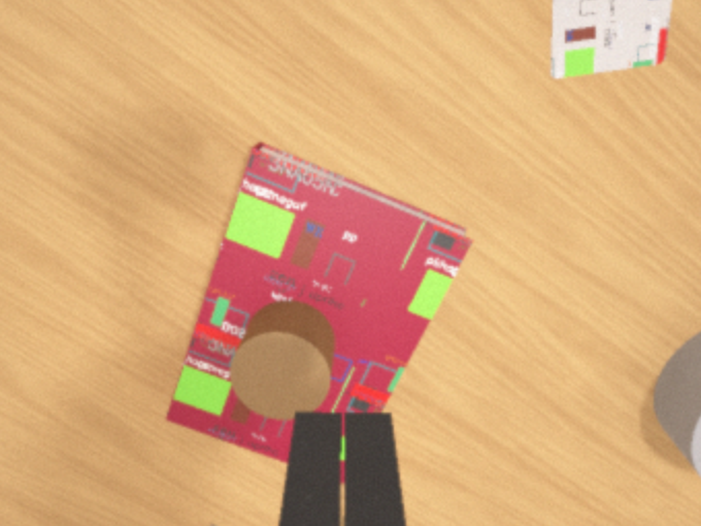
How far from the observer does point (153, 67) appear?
30.4cm

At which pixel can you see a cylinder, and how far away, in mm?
[283, 359], 283 mm

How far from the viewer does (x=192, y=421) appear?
347mm

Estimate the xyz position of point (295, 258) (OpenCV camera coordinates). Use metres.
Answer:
(-0.031, 0.000, 0.310)

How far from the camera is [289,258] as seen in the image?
31.0cm

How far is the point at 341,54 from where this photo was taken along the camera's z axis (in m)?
0.300

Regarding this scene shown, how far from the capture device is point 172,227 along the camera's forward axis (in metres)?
0.331

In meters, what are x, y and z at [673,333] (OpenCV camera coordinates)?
(0.193, 0.044, 0.342)

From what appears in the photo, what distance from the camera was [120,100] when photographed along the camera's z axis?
31.0 centimetres

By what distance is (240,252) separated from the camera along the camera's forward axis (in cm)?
31.0

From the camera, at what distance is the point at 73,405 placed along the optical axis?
0.374 metres

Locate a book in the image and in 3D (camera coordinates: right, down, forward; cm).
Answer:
(324, 269), at (-1.5, 0.5, 31.1)
